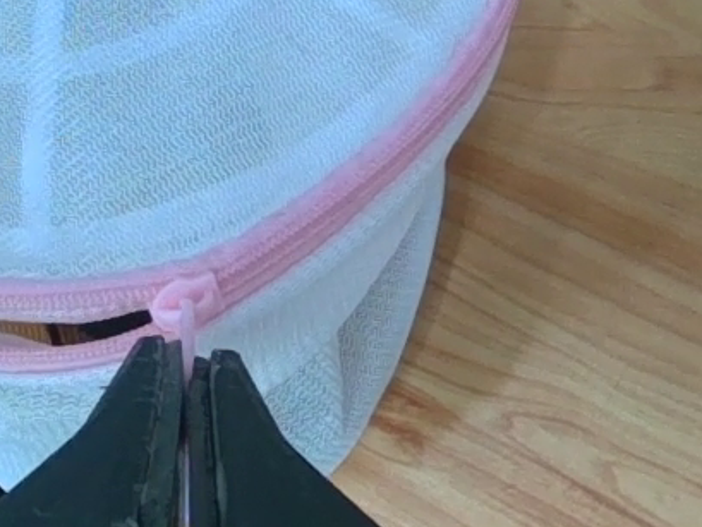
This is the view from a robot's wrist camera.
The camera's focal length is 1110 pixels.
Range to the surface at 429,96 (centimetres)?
17.6cm.
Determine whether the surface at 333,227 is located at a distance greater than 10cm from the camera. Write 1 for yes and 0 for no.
1
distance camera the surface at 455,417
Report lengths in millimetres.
274mm.
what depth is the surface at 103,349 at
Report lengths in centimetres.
15.9cm.
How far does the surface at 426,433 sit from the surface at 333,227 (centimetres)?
12.1cm.
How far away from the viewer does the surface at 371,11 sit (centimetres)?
18.1cm.
